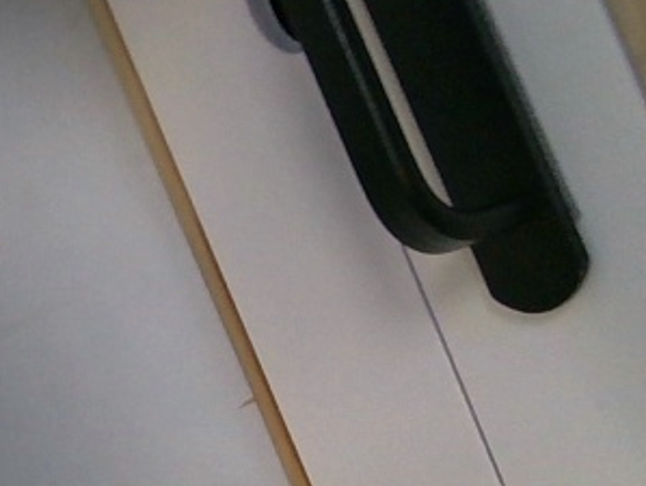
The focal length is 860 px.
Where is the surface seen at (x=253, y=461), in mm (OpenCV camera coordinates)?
(-27, 86, 333)

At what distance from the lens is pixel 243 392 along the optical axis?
339mm

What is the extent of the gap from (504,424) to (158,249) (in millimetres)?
158

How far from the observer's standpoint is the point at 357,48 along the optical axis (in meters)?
0.195

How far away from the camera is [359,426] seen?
0.292 meters

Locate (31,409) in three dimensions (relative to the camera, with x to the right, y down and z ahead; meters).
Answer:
(-0.103, 0.059, 0.291)

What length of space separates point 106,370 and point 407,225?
6.37 inches

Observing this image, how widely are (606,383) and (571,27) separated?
0.080 m

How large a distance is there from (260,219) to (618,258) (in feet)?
0.453

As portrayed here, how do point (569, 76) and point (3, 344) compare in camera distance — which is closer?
point (569, 76)

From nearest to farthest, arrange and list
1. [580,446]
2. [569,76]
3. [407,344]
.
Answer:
[569,76], [580,446], [407,344]

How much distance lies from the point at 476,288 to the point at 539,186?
0.129 feet

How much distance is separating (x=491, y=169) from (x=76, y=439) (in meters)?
0.178

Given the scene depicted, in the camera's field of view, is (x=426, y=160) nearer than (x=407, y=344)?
Yes

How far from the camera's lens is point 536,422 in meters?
0.227

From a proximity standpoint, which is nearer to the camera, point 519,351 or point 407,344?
point 519,351

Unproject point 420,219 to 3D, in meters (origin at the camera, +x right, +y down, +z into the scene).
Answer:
(0.020, -0.005, 0.189)

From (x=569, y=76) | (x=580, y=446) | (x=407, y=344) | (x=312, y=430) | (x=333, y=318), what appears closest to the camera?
(x=569, y=76)

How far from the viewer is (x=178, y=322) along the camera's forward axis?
0.332 meters

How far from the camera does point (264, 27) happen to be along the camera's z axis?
0.271 metres

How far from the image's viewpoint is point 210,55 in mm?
300

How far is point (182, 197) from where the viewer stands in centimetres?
34.0

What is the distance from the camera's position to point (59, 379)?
300 mm
